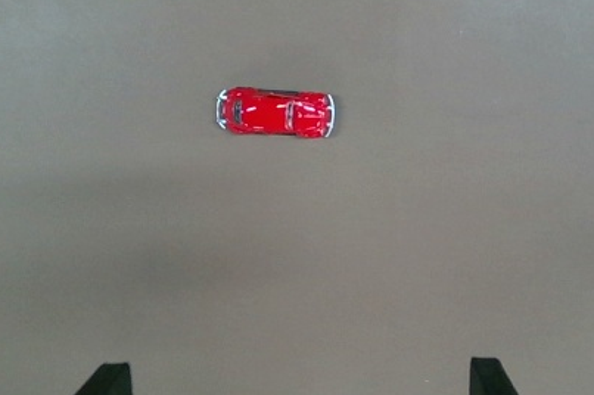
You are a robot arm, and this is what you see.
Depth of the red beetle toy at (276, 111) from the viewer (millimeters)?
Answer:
557 mm.
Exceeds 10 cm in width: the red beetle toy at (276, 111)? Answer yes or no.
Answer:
No.
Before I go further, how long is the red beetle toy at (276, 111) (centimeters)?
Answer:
12.1 cm.
